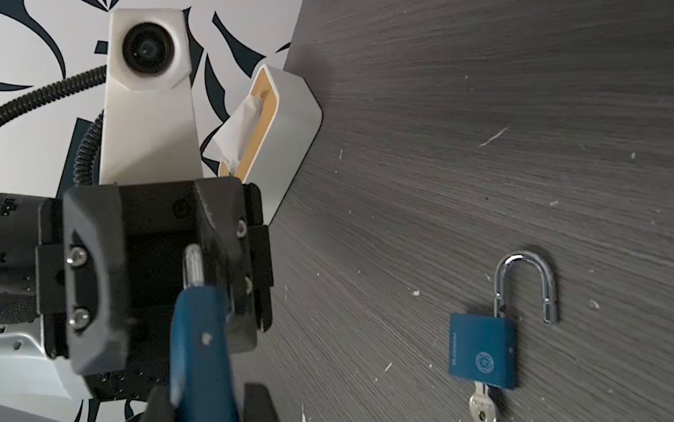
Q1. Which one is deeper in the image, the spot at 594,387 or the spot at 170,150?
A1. the spot at 594,387

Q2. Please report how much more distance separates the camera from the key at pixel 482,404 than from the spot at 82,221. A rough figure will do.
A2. 0.16 m

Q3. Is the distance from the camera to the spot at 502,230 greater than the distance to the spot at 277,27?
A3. no

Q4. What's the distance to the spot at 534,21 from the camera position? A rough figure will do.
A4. 0.33 m

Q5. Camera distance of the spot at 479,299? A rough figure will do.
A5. 0.33 m

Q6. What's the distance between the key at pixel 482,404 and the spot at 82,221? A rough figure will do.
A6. 0.25 m

